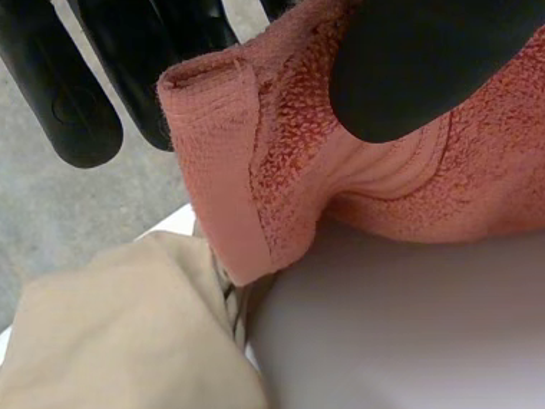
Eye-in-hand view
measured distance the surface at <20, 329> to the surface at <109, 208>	0.315 m
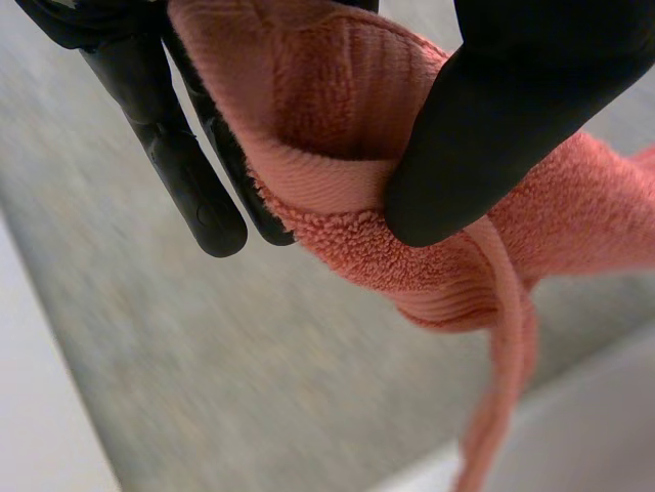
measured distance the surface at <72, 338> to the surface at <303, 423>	0.320 m
